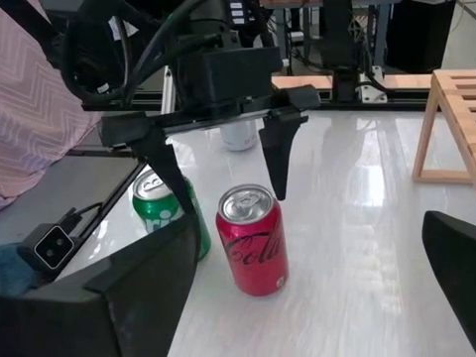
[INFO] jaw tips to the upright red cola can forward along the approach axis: 15.7 centimeters
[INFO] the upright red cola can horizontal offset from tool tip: left: 3.9 centimeters
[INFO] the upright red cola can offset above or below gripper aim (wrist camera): down: 10.1 centimeters
